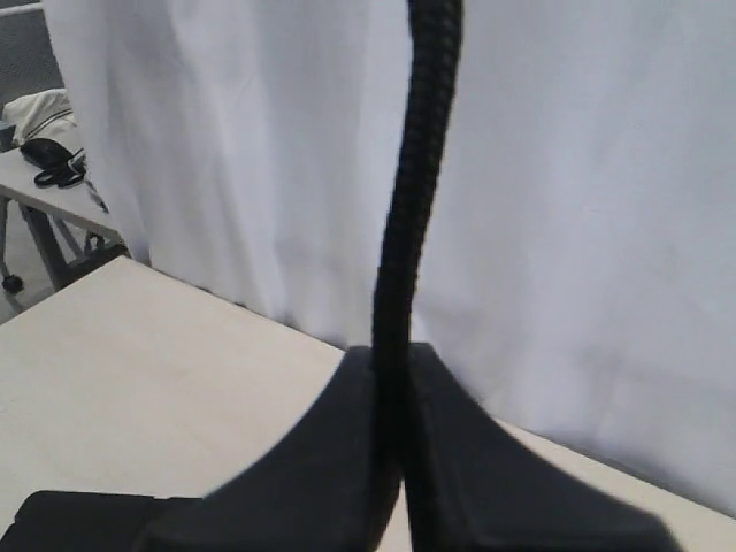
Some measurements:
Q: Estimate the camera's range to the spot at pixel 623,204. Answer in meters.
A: 0.410 meters.
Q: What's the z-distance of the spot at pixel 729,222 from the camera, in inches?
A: 14.9 inches.
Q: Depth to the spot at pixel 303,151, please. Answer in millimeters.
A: 552 millimeters.
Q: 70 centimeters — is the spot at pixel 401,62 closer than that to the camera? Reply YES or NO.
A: YES.
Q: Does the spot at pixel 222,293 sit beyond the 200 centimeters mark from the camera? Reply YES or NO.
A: NO.
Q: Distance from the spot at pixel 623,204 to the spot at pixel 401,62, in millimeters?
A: 197 millimeters.
